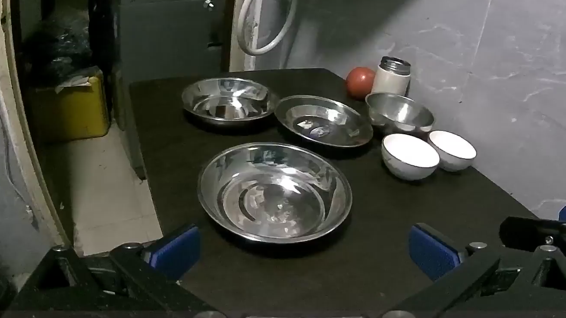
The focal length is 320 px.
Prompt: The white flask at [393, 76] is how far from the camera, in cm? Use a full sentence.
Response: The estimated depth of the white flask at [393, 76] from the camera is 56.5cm.

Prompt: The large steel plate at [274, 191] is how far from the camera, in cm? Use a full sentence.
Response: The estimated depth of the large steel plate at [274, 191] from the camera is 36.0cm.

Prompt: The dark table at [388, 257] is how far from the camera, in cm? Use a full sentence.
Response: The estimated depth of the dark table at [388, 257] from the camera is 31.0cm.

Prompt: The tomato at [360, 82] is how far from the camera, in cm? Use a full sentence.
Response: The estimated depth of the tomato at [360, 82] from the camera is 62.6cm.

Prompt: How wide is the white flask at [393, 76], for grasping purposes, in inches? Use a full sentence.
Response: The white flask at [393, 76] is approximately 2.6in in width.

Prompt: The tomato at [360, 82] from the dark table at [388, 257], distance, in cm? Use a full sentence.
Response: Taking depth into account, the tomato at [360, 82] and the dark table at [388, 257] are 40.2cm apart.

